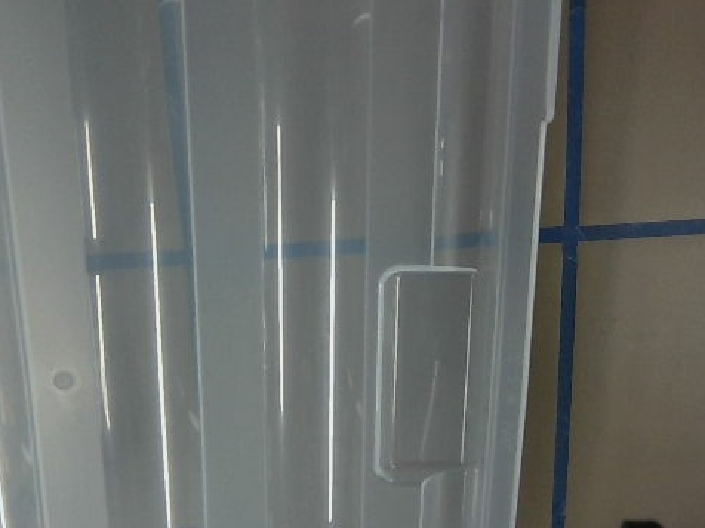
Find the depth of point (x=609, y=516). 50 cm
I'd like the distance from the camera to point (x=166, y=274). 43 cm
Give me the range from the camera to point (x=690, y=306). 47 cm
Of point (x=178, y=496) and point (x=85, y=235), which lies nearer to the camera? Point (x=85, y=235)
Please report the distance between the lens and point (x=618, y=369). 47 cm
